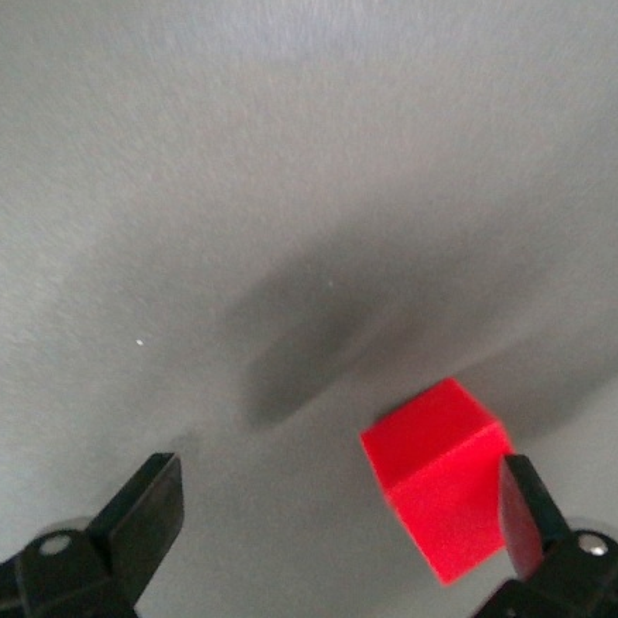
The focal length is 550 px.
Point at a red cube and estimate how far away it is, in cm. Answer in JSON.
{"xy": [438, 449], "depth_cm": 14.4}
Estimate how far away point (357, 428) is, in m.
0.172
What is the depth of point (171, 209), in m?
0.150
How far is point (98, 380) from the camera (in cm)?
16.1
